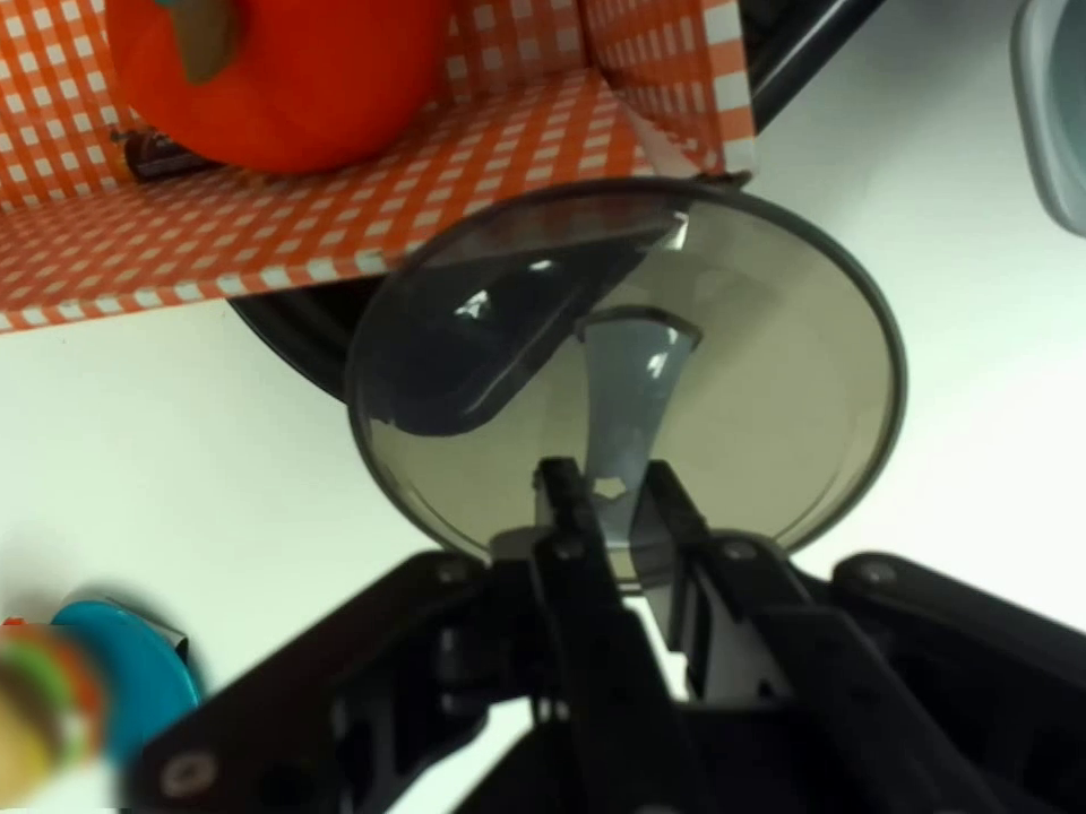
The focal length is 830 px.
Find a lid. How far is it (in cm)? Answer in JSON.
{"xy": [773, 386], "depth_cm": 15.8}
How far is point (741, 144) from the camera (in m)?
0.153
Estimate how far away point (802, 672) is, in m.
0.093
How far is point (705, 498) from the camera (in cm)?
16.7
